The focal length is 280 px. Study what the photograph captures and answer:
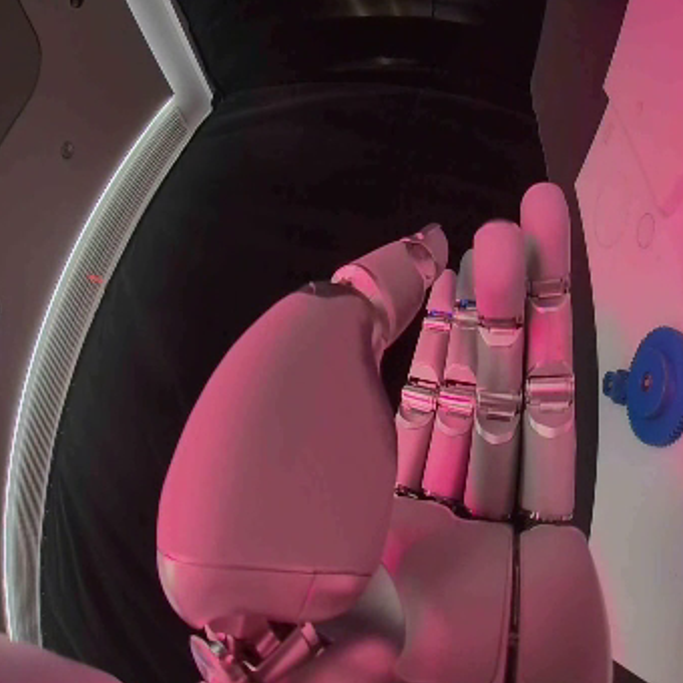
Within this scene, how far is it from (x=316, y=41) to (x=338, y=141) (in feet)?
1.506

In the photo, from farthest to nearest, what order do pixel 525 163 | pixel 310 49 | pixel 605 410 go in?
pixel 310 49 > pixel 525 163 > pixel 605 410

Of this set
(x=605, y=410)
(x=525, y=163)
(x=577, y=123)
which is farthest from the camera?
(x=525, y=163)

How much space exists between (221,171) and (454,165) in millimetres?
875

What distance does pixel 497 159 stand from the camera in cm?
66.1

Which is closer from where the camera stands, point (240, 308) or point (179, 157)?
point (240, 308)

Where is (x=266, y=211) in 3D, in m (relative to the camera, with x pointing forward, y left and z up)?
(0.836, 0.248, 0.333)

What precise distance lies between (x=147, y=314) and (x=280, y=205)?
1.936ft

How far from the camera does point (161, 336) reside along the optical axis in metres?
0.830

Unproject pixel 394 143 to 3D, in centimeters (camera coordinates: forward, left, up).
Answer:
(77.2, -16.0, 50.4)

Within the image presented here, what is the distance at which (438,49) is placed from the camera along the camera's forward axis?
0.743 metres

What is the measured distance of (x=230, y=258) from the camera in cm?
82.7

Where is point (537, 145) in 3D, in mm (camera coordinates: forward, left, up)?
(639, -608, 502)

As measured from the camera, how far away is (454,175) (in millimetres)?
684

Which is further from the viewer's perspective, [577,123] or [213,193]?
[213,193]

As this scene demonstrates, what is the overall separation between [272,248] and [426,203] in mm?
454

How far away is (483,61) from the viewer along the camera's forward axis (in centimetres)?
70.2

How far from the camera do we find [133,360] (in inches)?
33.34

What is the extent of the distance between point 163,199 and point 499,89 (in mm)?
1452

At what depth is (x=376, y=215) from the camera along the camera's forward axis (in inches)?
28.17

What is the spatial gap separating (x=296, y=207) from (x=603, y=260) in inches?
30.70

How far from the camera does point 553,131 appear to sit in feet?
0.989
